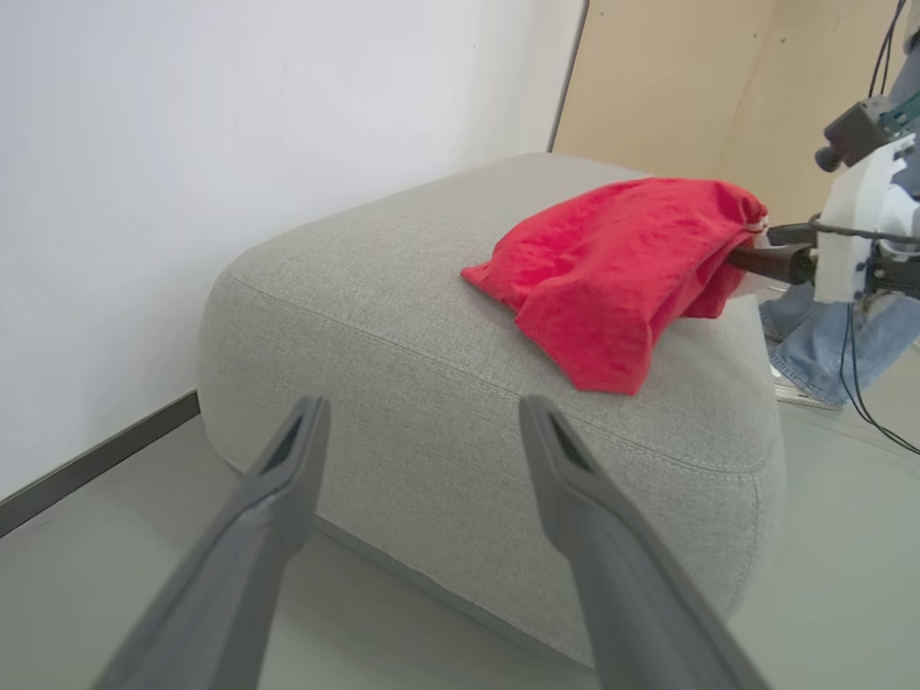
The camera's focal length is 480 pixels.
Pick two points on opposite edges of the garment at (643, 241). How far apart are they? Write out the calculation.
Physical size ≈ 19.9 cm
Edge pixels: (535, 344), (710, 180)
Size in the image = √((710 - 535)² + (344 - 180)²) = 240 px
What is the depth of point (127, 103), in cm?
52.0
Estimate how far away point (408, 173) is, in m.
1.071
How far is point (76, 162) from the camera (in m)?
0.501
